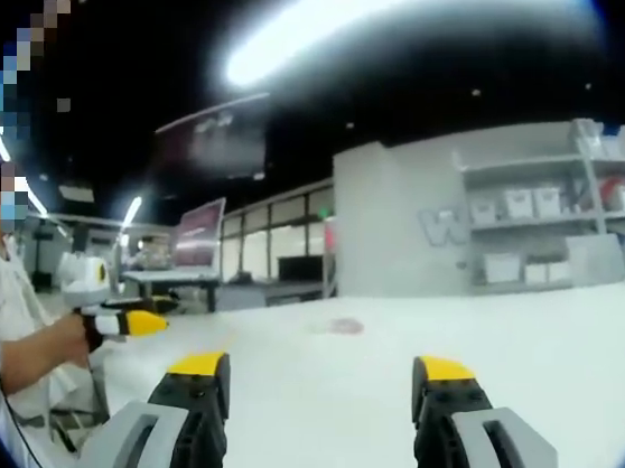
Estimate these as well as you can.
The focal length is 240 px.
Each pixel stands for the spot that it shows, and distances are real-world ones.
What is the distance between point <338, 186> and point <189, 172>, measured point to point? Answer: It comes to 2.95 m.
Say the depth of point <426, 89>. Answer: 2.14 m from the camera.
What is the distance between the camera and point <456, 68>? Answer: 1.71 m from the camera.
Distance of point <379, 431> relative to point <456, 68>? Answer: Somewhere around 2.89 m.
